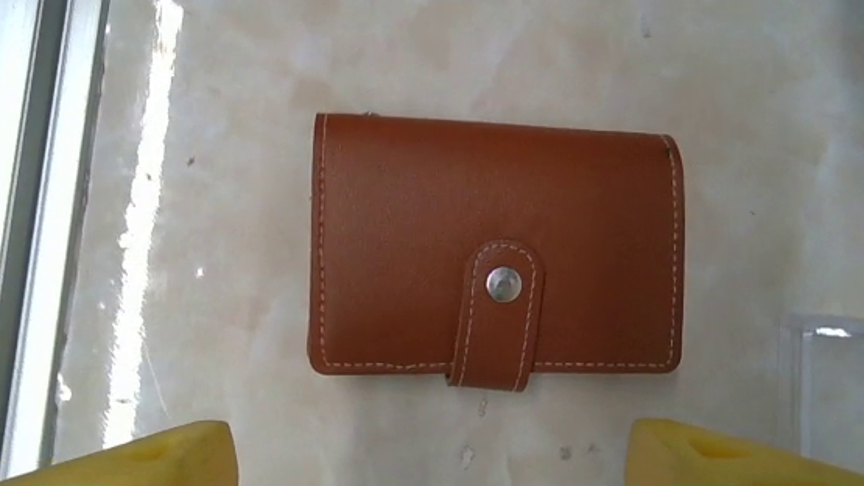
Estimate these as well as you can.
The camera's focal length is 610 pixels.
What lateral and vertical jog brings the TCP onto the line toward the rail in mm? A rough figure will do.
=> left 121 mm / up 12 mm
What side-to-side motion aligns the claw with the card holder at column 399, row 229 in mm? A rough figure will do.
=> left 8 mm
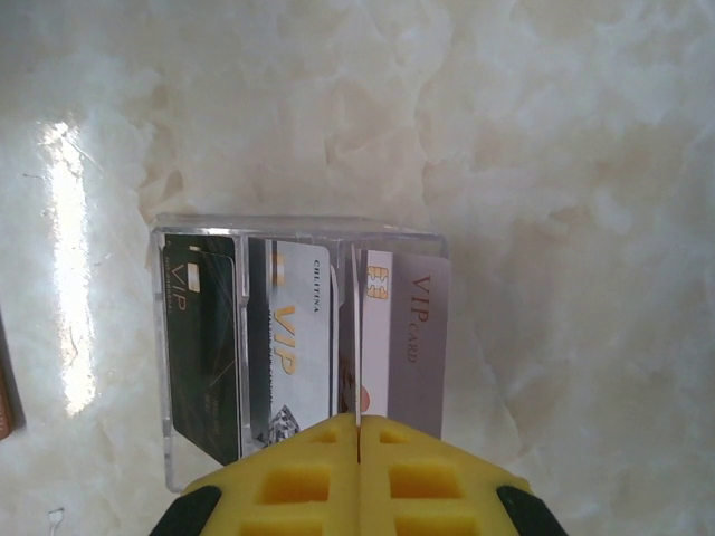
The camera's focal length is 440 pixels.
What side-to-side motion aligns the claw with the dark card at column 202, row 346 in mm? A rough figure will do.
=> left 62 mm
